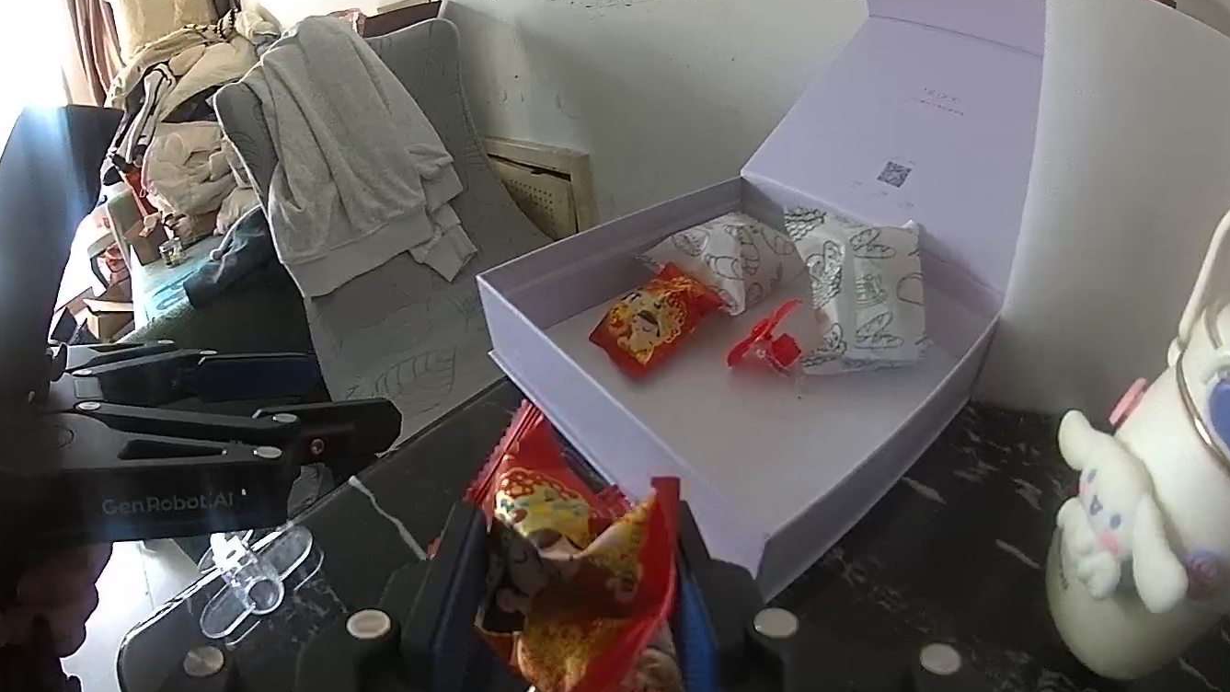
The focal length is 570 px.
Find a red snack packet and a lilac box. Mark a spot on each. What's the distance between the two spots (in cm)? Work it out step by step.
Red snack packet: pixel (657, 313), depth: about 31.8 cm
Lilac box: pixel (928, 100), depth: about 31.6 cm
Offset in the image plane: about 26.6 cm
Depth offset = 31.8 - 31.6 = 0.2 cm
Distance = sqrt(offset in the image plane^2 + depth offset^2) = sqrt(26.6^2 + 0.2^2) = 26.6 cm
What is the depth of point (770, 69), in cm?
57.5
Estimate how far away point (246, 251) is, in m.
0.800
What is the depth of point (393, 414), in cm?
18.7
